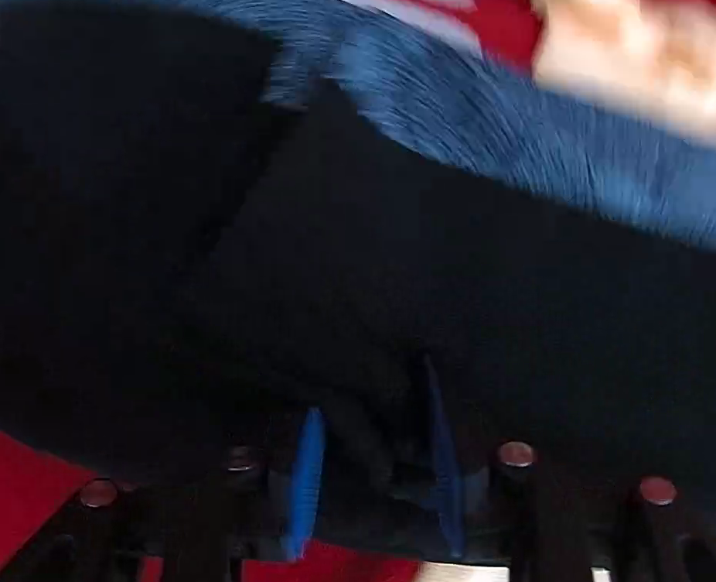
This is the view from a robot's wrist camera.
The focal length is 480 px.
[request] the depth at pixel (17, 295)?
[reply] The depth is 0.145 m.
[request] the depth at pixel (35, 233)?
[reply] The depth is 0.152 m.
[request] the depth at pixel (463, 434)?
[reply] The depth is 0.094 m.
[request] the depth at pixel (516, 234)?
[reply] The depth is 0.148 m.
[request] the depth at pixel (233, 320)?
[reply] The depth is 0.144 m.
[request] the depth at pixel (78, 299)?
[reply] The depth is 0.147 m.
